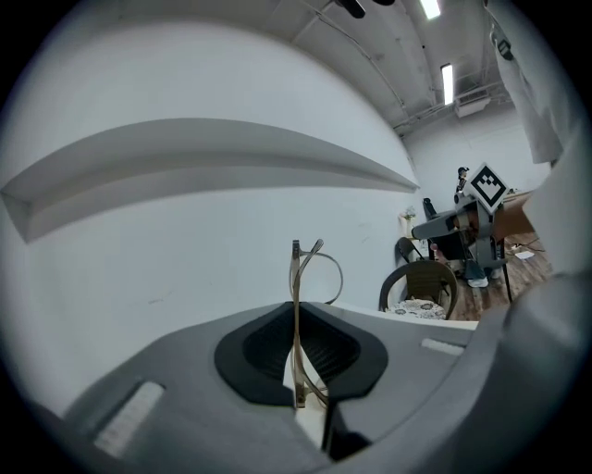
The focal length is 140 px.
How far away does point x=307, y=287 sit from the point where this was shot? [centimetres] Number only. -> 58.1
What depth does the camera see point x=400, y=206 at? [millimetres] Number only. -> 1685
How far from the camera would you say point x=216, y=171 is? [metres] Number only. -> 0.447
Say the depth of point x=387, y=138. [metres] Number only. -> 1.579
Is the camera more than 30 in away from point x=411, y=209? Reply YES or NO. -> YES.
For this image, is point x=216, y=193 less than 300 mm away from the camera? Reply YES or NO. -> NO.
